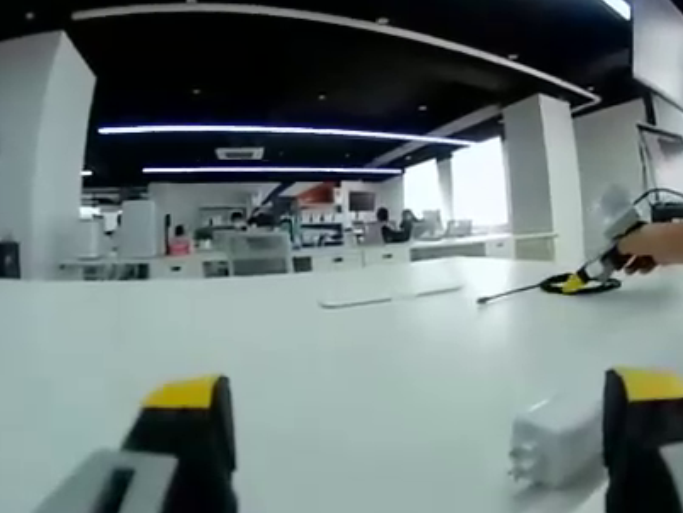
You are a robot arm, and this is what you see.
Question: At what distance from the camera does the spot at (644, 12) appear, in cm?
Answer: about 51 centimeters

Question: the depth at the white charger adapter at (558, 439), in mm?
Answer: about 120 millimeters

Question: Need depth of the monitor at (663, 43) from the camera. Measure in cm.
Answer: about 56 centimeters

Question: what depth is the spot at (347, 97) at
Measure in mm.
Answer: about 4497 millimeters

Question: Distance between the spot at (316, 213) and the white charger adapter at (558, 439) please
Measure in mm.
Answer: about 6587 millimeters

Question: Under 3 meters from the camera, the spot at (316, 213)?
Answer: no

